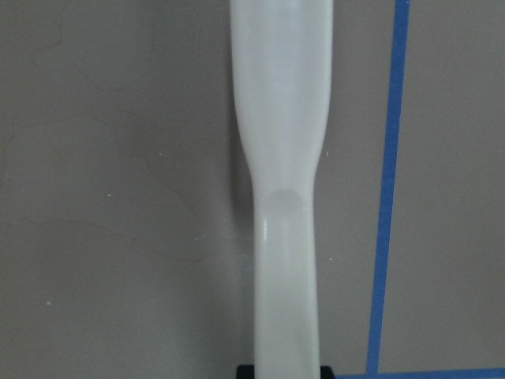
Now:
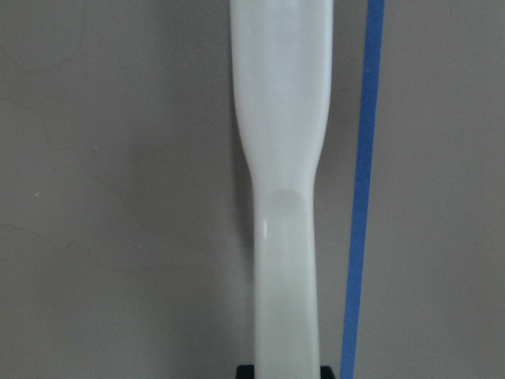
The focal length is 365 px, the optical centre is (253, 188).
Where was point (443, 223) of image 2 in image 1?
[463, 214]
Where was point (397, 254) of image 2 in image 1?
[420, 244]
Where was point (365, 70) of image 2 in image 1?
[391, 72]
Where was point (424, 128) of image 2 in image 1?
[445, 125]
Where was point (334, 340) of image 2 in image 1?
[361, 326]
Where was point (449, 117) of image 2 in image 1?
[468, 115]
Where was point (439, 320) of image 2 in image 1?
[460, 305]
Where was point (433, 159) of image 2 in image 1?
[454, 155]
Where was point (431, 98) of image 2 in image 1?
[452, 97]
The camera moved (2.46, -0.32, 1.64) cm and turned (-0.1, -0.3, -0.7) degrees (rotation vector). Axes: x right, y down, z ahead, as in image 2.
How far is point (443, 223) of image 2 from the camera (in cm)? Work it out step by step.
Same point in image 1: (463, 214)
Lens distortion: small
Without the rotation = (463, 214) rotated by (0.1, 0.3, 0.7) degrees = (465, 216)
Shift in x = 465 - 443 = 22 px
Pixels from centre = 465 - 253 = 212 px
Depth = (focal length · move right - pixels from centre · move ahead) / shift = (365 · 2.46 - 212 · 1.64) / 22 = (897.9 - 347.68) / 22 = 550.22 / 22 = 25.0 cm
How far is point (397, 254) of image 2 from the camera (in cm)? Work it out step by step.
Same point in image 1: (420, 244)
Lens distortion: small
Without the rotation = (420, 244) rotated by (0.1, 0.3, 0.7) degrees = (422, 246)
Shift in x = 422 - 397 = 25 px
Pixels from centre = 422 - 253 = 169 px
Depth = (focal length · move right - pixels from centre · move ahead) / shift = (365 · 2.46 - 169 · 1.64) / 25 = (897.9 - 277.16) / 25 = 620.74 / 25 = 24.8 cm
